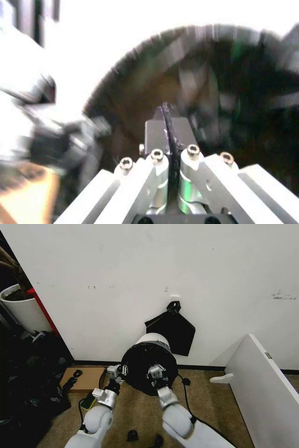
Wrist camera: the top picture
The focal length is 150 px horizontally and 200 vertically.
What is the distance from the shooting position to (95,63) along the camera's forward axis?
1.924 ft

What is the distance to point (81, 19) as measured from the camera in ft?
1.950

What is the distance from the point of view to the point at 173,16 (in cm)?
43.3
